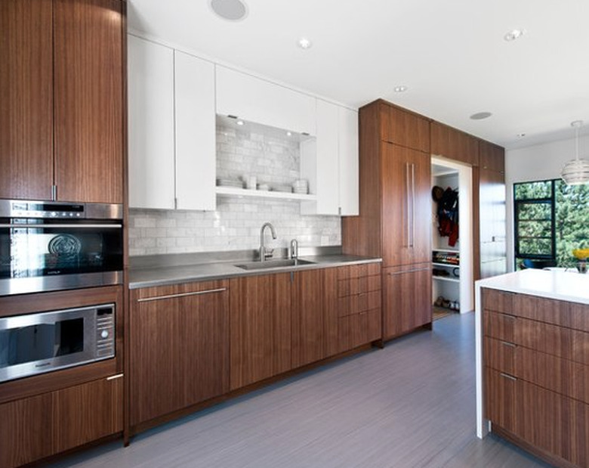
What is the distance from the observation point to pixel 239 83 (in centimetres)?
248

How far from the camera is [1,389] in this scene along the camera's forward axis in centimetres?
140

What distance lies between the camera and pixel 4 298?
1418mm

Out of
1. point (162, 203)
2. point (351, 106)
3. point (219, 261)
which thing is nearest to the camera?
point (162, 203)

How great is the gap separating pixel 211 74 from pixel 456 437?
312 centimetres

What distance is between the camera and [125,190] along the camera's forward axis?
5.70 feet

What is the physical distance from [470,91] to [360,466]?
10.9 feet

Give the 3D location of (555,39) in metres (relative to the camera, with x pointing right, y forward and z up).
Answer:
(1.90, 2.09, 1.41)

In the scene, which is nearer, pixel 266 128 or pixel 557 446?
pixel 557 446

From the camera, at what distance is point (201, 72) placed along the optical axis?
2.30 metres

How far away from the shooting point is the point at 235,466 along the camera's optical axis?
1583 millimetres

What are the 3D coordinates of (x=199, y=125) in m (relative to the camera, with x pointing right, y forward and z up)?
(-0.76, 2.29, 0.86)

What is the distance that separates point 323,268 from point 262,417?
126 cm

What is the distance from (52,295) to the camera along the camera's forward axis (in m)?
1.53

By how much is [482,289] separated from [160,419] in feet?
7.41

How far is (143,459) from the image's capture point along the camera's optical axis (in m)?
1.64

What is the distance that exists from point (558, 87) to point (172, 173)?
3.73 meters

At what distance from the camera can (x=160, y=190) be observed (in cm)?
215

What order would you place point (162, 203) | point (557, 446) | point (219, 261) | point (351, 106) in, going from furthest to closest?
point (351, 106), point (219, 261), point (162, 203), point (557, 446)

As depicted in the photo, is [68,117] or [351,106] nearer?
[68,117]

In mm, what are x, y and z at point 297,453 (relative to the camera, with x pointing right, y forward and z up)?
(15, 1673, -1276)

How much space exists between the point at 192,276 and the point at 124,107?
113 centimetres

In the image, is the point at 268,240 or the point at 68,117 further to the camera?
the point at 268,240
